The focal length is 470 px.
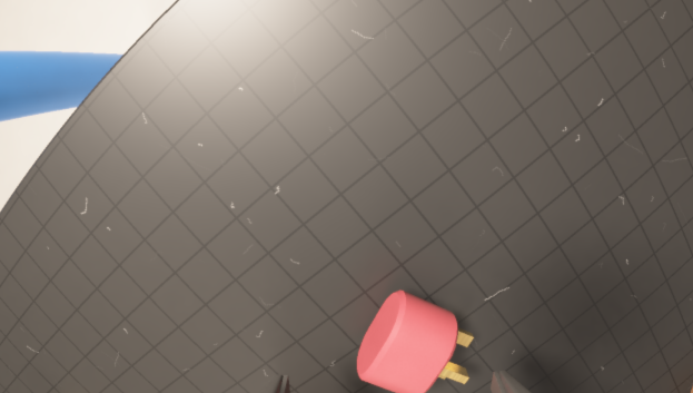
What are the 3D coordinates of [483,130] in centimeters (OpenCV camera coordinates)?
(6.2, -3.0, 20.5)

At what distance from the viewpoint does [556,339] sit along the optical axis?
233 mm

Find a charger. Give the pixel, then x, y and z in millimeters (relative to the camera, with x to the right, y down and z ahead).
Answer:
[411,346], at (28, 64, 193)

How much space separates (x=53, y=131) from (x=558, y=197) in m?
1.332

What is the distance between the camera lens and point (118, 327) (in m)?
0.232

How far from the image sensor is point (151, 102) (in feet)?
0.664

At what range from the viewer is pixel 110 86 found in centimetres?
20.0

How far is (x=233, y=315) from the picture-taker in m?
0.229

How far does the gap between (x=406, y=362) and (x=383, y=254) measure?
2.06 inches

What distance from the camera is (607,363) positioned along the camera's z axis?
23.8cm

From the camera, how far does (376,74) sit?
0.654 ft

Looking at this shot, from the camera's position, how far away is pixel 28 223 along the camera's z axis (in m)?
0.217

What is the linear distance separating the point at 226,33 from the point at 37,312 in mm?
195

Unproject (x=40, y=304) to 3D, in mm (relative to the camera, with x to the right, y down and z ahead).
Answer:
(-180, 62, 230)
